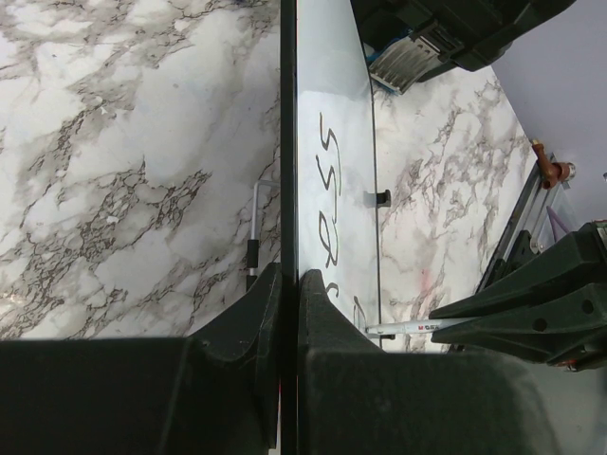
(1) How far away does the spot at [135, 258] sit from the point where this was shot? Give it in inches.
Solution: I'd estimate 11.4 inches.
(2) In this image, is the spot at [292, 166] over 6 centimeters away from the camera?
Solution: yes
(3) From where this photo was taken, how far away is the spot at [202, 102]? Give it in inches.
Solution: Roughly 13.2 inches.
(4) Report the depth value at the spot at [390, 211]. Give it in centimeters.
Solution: 46.3 centimeters or so.
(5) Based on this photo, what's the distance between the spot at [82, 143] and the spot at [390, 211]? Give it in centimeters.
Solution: The distance is about 33.3 centimeters.
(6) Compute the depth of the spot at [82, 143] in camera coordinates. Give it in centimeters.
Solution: That's 27.8 centimeters.
